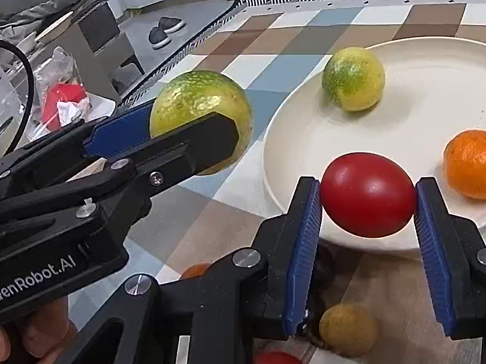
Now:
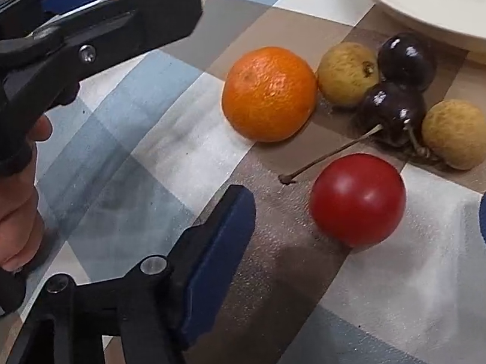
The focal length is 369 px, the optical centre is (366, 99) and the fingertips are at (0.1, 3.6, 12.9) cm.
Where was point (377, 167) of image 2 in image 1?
[287, 362]
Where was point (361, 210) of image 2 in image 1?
out of view
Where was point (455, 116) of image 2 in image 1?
[337, 324]
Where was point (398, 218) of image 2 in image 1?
out of view
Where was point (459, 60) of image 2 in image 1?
[356, 258]
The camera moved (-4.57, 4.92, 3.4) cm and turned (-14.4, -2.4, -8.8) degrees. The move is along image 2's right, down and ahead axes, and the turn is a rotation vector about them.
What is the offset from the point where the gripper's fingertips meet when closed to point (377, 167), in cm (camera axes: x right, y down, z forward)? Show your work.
In image 1: (287, 362)
Lens distortion: too large to triangulate
Estimated depth ~ 11.2 cm
Right of the camera = (x - centre x) * depth / focal length = (377 - 366) * 11.2 / 369 = 0.3 cm
Down from the camera = (y - centre y) * depth / focal length = (167 - 99) * 11.2 / 369 = 2.1 cm
From the fingertips = (right, down, depth) - fingertips = (0.3, 2.1, 11.2) - (0.1, 3.6, 12.9) = (0.2, -1.5, -1.7) cm
Is that point where the fingertips would close? no
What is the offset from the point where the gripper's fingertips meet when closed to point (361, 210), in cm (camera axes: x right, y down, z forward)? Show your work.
In image 1: out of view, so can't triangulate
Estimated depth ~ 10.3 cm
Right of the camera = (x - centre x) * depth / focal length = (361 - 366) * 10.3 / 369 = -0.1 cm
Down from the camera = (y - centre y) * depth / focal length = (210 - 99) * 10.3 / 369 = 3.1 cm
From the fingertips = (right, down, depth) - fingertips = (-0.1, 3.1, 10.3) - (0.1, 3.6, 12.9) = (-0.2, -0.5, -2.6) cm
Is that point where the fingertips would close? maybe
